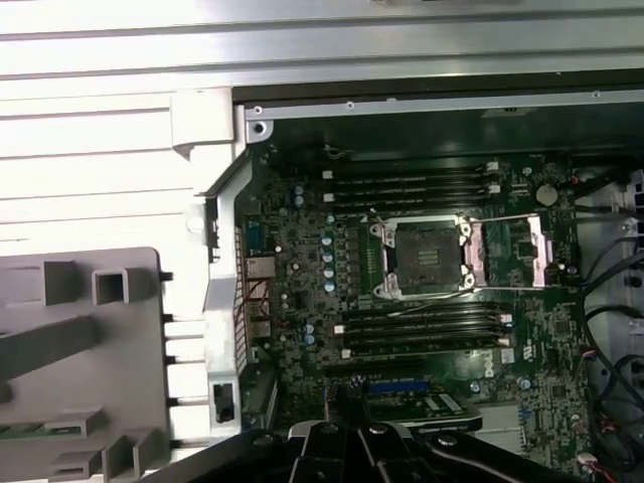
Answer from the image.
* **pixel (270,258) camera distance (cm):** 33.3
* **pixel (325,107) range from camera (cm):** 21.6
* **Distance (pixel (436,230), pixel (325,107)) (cm):** 19.0
* **Distance (pixel (112,226), pixel (66,358)) (cm):** 13.0
* **distance from camera to pixel (94,464) (cm):** 35.0
* **estimated depth of pixel (436,230) (cm):** 36.4
* **line length pixel (256,264) to pixel (94,464) (cm):** 23.3
